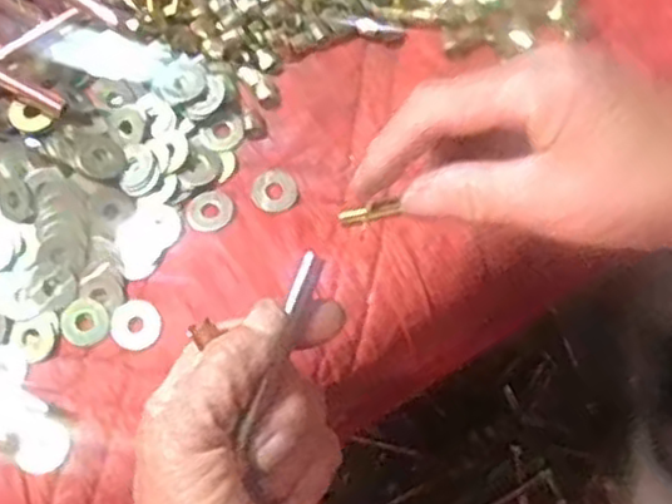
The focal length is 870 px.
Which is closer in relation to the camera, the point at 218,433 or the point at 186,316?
the point at 218,433

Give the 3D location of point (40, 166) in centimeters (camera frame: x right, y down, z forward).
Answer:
(-14.0, -4.1, 40.6)

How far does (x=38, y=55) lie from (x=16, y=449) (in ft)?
0.644

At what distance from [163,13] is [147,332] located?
0.164 m

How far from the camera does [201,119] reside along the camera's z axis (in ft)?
1.385

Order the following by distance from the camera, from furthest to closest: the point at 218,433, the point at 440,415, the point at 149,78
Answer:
1. the point at 440,415
2. the point at 149,78
3. the point at 218,433

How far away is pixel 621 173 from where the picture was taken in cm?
28.3

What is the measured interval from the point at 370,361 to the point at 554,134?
150mm

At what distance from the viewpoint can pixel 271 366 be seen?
29.9cm

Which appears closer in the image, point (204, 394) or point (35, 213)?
point (204, 394)

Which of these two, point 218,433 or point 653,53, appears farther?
point 653,53

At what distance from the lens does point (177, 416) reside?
0.281m

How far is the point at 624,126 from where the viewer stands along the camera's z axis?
281mm

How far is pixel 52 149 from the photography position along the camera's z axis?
41.3cm

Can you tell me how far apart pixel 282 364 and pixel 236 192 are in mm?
123

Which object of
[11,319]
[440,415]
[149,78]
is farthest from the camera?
[440,415]

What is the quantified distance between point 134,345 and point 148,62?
14.5 cm

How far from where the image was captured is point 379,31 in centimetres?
43.7

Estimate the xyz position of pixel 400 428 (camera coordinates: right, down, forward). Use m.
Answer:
(0.056, 0.154, 0.761)

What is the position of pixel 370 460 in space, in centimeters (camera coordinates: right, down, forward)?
(2.9, 17.9, 74.7)

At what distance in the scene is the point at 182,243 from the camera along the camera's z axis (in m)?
0.405

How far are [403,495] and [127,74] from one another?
436 mm

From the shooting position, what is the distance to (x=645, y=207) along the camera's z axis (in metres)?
0.283
